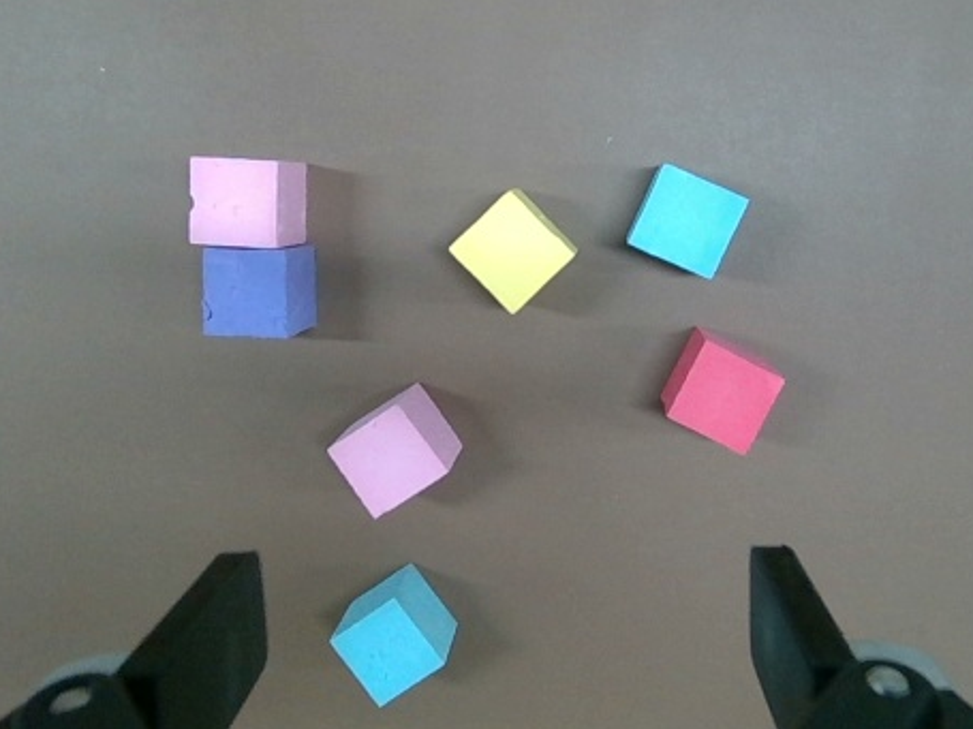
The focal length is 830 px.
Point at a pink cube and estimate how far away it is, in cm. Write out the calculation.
Location: (246, 199)
Edge pixels: (194, 201), (307, 204)
Size in the image = √((307 - 194)² + (204 - 201)²) = 113 px
Physical size ≈ 7.6 cm
Distance from the camera = focal length · physical size / size in the image = 830 · 7.6 / 113 = 55.8 cm
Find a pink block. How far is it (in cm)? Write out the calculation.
Location: (403, 445)
Edge pixels: (349, 482), (444, 419)
Size in the image = √((444 - 349)² + (482 - 419)²) = 114 px
Physical size ≈ 7.8 cm
Distance from the camera = focal length · physical size / size in the image = 830 · 7.8 / 114 = 56.8 cm
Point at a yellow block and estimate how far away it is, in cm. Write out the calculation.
Location: (512, 249)
Edge pixels: (481, 216), (546, 284)
Size in the image = √((546 - 481)² + (284 - 216)²) = 94 px
Physical size ≈ 6.3 cm
Distance from the camera = focal length · physical size / size in the image = 830 · 6.3 / 94 = 55.6 cm
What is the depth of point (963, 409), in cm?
60.0
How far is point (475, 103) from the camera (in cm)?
60.3
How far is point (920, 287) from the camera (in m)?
0.595
